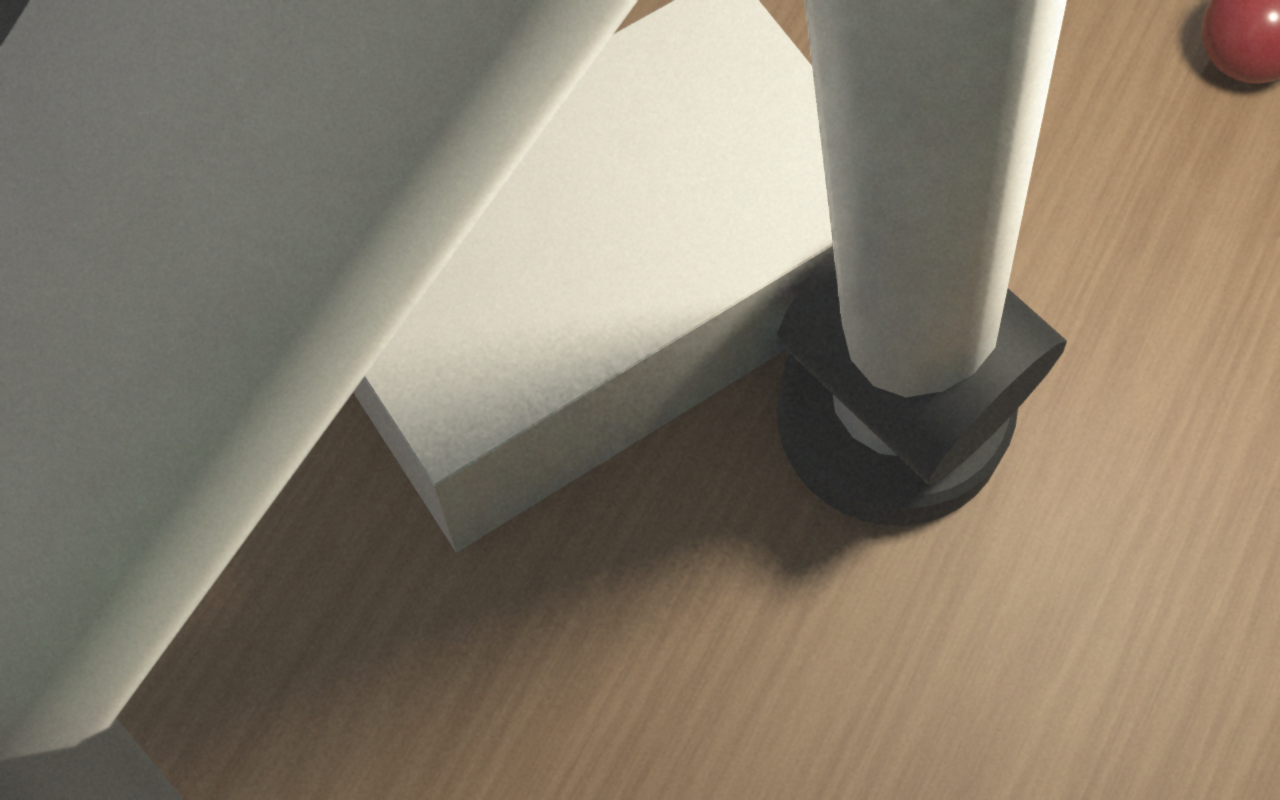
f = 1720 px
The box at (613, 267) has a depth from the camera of 74.7 centimeters.
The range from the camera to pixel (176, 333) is 21.0 centimeters.
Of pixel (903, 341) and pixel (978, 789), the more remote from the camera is pixel (978, 789).
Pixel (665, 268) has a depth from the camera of 74.6 centimeters.
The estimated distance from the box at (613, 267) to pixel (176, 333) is 54.1 centimeters.
